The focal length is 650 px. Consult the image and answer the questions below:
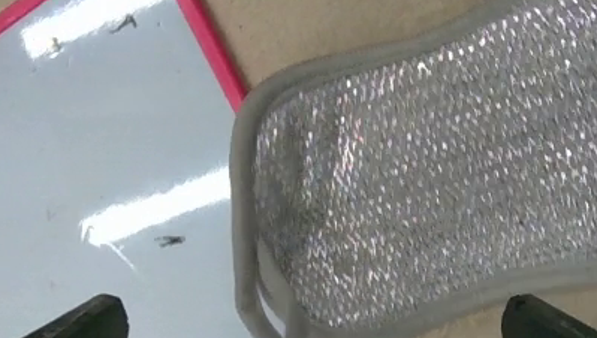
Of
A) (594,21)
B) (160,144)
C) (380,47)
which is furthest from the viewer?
(160,144)

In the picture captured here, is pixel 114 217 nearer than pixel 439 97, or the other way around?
pixel 439 97

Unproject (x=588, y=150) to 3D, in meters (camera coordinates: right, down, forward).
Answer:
(0.084, -0.005, 0.185)

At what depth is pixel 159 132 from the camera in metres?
0.225

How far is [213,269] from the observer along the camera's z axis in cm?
22.6

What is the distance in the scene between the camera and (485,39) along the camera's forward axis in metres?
0.191

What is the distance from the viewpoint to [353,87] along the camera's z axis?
20.5cm

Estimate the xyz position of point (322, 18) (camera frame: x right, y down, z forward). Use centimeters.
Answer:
(0.8, -4.6, 20.7)

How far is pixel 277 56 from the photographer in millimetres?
212

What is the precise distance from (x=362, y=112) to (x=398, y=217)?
0.035 m

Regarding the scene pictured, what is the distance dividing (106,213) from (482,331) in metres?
0.137

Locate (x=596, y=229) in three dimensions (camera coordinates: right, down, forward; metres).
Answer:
(0.089, 0.018, 0.189)

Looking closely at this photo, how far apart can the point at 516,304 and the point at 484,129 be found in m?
0.073

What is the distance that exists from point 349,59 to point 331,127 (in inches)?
0.86

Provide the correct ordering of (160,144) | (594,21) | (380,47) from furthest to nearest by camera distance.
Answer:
(160,144) > (380,47) > (594,21)

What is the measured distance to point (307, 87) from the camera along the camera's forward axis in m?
0.209

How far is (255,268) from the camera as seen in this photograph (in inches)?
8.71

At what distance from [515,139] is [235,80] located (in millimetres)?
90

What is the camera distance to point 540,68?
0.188 meters

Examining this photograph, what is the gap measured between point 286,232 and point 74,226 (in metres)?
0.082

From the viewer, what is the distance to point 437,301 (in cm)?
20.6

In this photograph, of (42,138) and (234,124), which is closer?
(234,124)

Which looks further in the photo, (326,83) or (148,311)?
(148,311)
